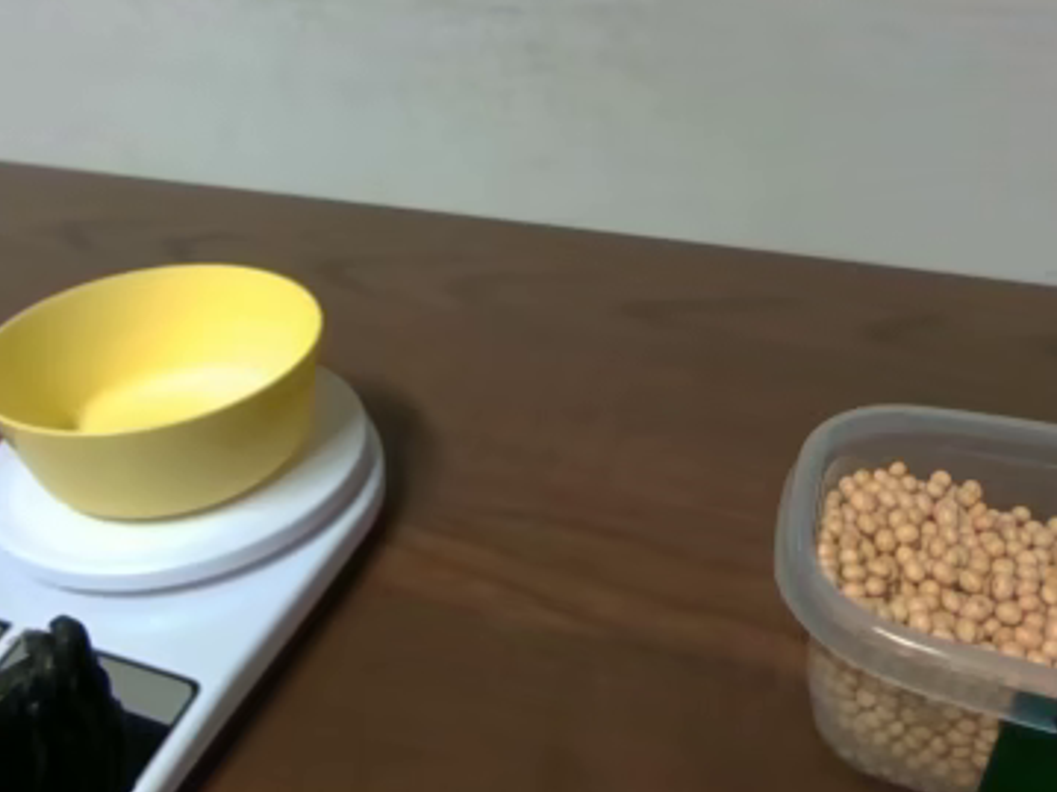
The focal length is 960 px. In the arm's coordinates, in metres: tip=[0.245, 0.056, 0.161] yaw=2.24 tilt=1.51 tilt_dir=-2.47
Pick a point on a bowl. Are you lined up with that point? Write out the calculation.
Bowl: at (139, 384)
Where the gripper would land, going straight down: below the image
Error right in the image ≈ -0.172 m
Error up in the image ≈ 0.263 m
Image right, in the arm's axes = (cos(yaw), sin(yaw)) = (cos(2.24), sin(2.24)) = (-0.620, 0.784)
Image up, in the arm's axes = (-sin(yaw), cos(yaw)) = (-0.784, -0.620)
Move = error right × image right + error up × image up = -0.172 × (-0.620, 0.784) + 0.263 × (-0.784, -0.620) = (-0.100, -0.298) m
New position = tip + move = (0.245, 0.056) + (-0.100, -0.298) = (0.145, -0.242) m
Length of the move = √((-0.100)² + (-0.298)²) = 0.314 m
Lined up (within 0.02 m)? 0.314 ≥ 0.02, so no
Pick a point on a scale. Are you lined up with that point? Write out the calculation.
Scale: at (192, 590)
Where the gripper would land, going straight down: below the image
Error right in the image ≈ -0.125 m
Error up in the image ≈ 0.177 m
Image right, in the arm's axes = (cos(yaw), sin(yaw)) = (cos(2.24), sin(2.24)) = (-0.620, 0.784)
Image up, in the arm's axes = (-sin(yaw), cos(yaw)) = (-0.784, -0.620)
Move = error right × image right + error up × image up = -0.125 × (-0.620, 0.784) + 0.177 × (-0.784, -0.620) = (-0.061, -0.208) m
New position = tip + move = (0.245, 0.056) + (-0.061, -0.208) = (0.184, -0.152) m
Length of the move = √((-0.061)² + (-0.208)²) = 0.217 m
Lined up (within 0.02 m)? 0.217 ≥ 0.02, so no
